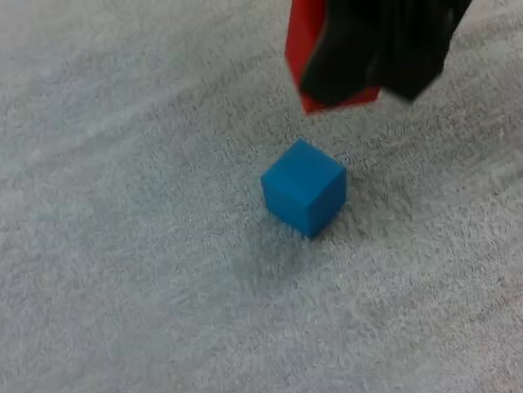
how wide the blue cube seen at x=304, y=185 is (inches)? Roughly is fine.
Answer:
approximately 2 inches
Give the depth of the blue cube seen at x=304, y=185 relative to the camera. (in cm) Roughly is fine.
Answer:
approximately 36 centimeters
